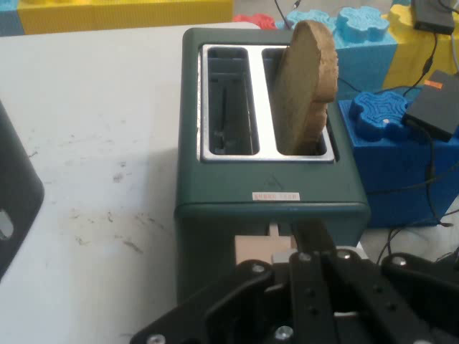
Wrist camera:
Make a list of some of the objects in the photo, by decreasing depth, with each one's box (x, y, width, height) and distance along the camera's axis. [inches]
yellow toy block: [382, 5, 77, 83]; 46.8 in
black power adapter: [412, 0, 43, 35]; 45.5 in
blue toy block: [286, 6, 111, 94]; 45.5 in
blue toy block: [339, 92, 120, 135]; 35.8 in
blue toy block: [0, 0, 24, 37]; 35.7 in
yellow toy block: [18, 0, 77, 34]; 35.5 in
black power adapter: [403, 70, 56, 71]; 35.2 in
dark gray plastic object: [0, 102, 44, 177]; 16.0 in
bread slice: [272, 21, 66, 135]; 12.5 in

